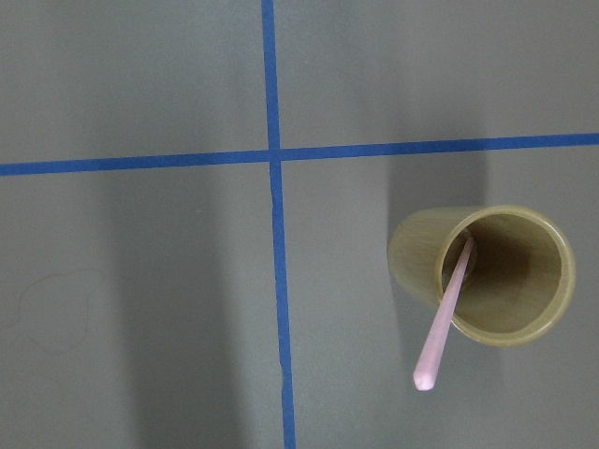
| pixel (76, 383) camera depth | 37.8 centimeters |
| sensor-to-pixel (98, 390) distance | 37.9 centimeters |
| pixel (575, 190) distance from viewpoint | 37.8 centimeters |
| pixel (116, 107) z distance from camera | 36.6 centimeters |
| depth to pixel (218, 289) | 37.6 centimeters |
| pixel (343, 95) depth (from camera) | 37.0 centimeters |
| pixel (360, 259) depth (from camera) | 37.7 centimeters |
